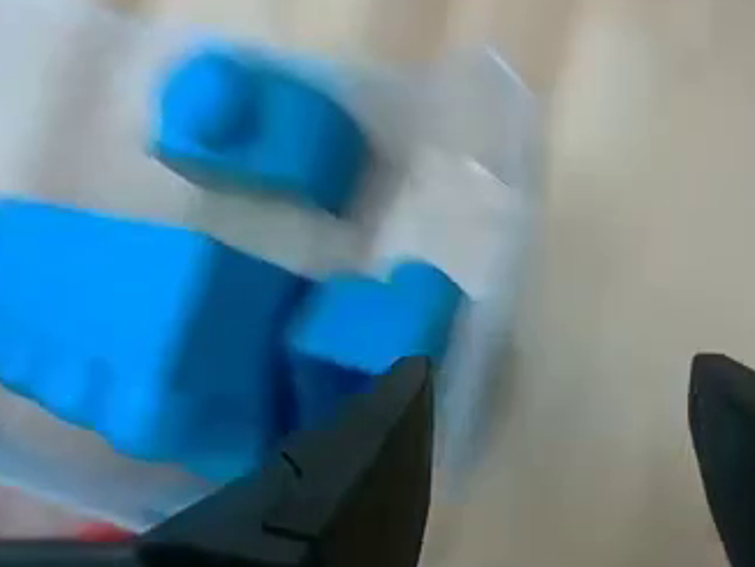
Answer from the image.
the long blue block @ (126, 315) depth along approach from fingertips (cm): 8
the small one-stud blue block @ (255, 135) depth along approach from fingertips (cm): 14
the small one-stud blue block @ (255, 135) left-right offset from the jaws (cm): left: 8
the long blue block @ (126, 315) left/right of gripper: left
